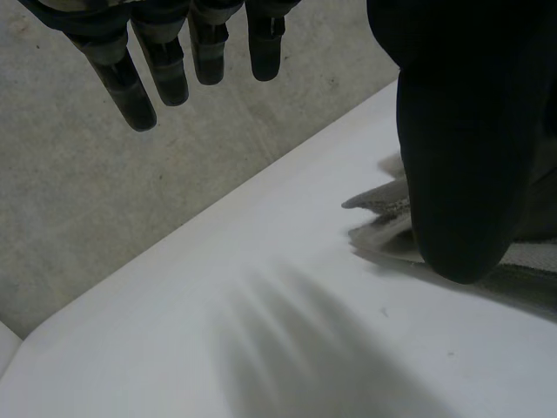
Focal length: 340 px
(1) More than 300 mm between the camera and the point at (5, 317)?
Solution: Yes.
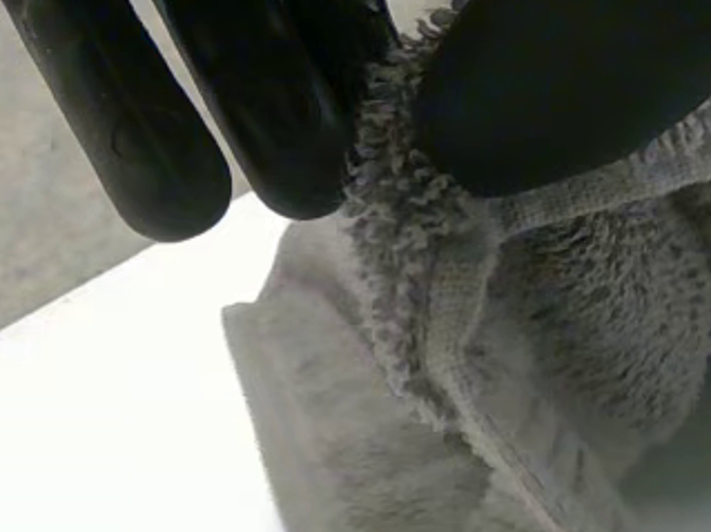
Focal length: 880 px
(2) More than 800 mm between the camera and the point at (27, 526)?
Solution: No.
